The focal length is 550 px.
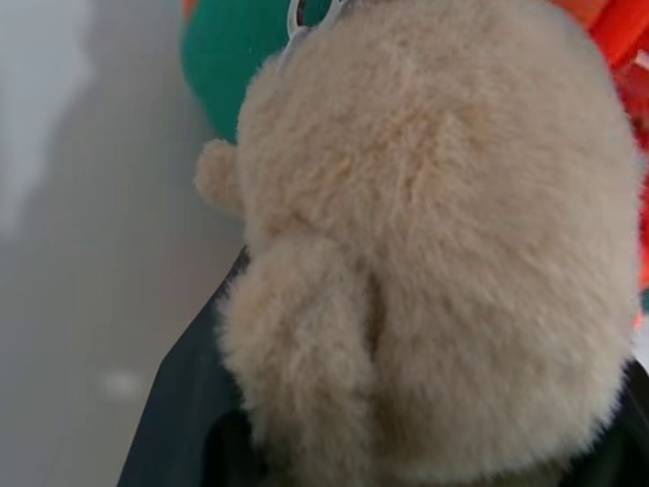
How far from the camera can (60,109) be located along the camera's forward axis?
0.135m

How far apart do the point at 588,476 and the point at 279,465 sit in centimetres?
3.5

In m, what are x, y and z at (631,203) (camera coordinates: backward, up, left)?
(-0.061, 0.005, -0.035)

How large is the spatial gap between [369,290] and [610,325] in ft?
0.084

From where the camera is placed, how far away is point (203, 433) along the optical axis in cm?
5.7

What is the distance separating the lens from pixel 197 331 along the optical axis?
0.069 m

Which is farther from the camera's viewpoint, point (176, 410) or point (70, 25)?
point (70, 25)

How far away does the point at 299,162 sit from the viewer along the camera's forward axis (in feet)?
0.209

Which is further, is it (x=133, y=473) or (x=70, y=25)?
(x=70, y=25)

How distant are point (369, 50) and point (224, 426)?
4.5cm

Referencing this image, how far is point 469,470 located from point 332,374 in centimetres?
1.9

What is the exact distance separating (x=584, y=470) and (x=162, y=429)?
4.7cm

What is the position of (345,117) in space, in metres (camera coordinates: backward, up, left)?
(-0.062, 0.014, -0.002)

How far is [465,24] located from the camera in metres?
0.063

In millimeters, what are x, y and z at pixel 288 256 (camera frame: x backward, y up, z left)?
(-61, -1, 4)

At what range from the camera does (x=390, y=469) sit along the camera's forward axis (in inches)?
2.44

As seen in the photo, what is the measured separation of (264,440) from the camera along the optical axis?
6.2 centimetres

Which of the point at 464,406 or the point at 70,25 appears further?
the point at 70,25

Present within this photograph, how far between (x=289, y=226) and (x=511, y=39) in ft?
0.110

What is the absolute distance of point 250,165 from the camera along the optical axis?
68mm

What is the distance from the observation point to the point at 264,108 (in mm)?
70
